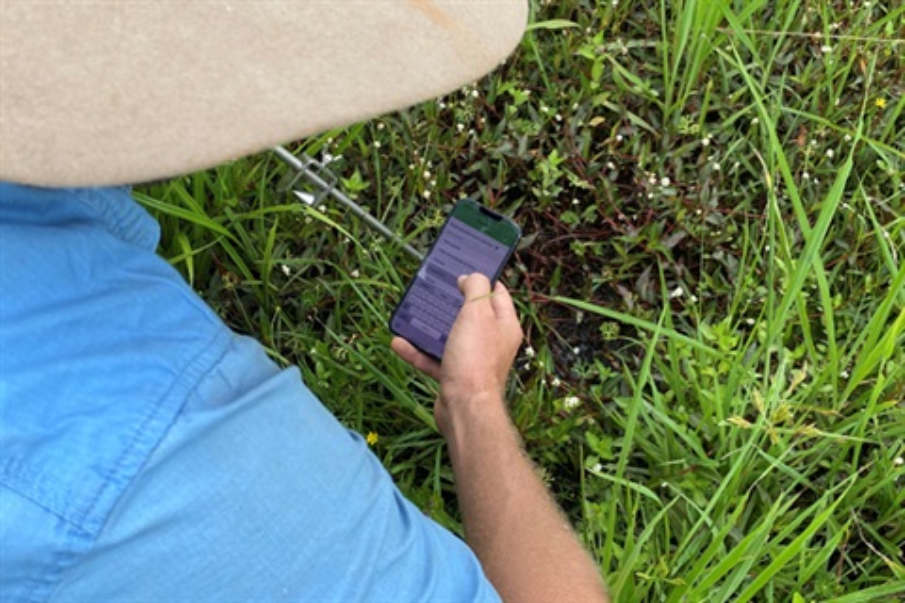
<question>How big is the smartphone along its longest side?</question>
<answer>Approximately 0.14 m</answer>
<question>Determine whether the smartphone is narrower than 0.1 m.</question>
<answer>Yes</answer>
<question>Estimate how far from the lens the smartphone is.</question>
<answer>Approximately 1.45 m</answer>
